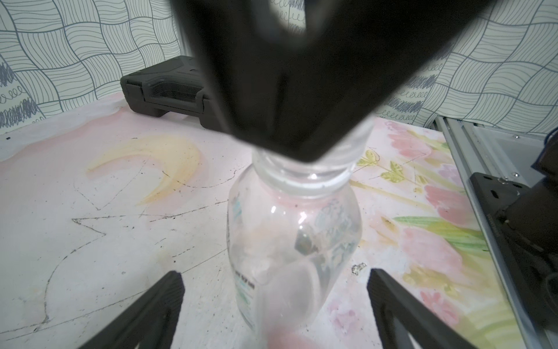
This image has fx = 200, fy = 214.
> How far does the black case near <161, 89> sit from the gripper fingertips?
40 cm
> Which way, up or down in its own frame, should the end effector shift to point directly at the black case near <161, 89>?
up
